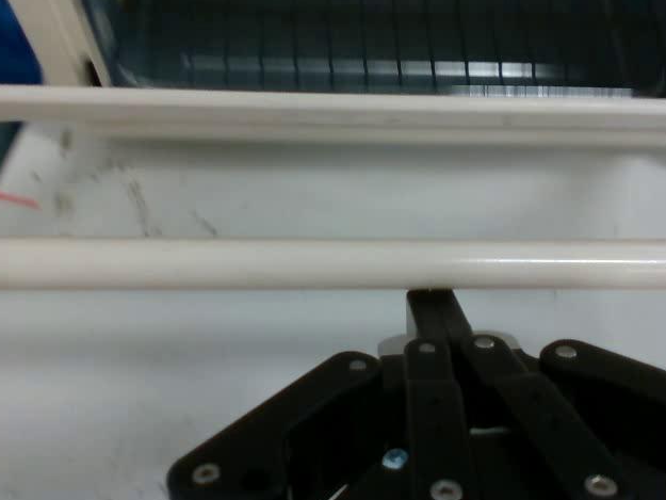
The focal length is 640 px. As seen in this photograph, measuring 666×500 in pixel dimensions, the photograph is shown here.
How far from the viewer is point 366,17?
492 millimetres

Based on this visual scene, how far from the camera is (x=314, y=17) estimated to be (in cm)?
49.1

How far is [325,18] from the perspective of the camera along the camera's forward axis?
0.49 meters

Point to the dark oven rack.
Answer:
[364, 39]

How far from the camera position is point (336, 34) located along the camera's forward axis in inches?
19.21

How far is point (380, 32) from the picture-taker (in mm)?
491

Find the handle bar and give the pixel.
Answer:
[310, 262]
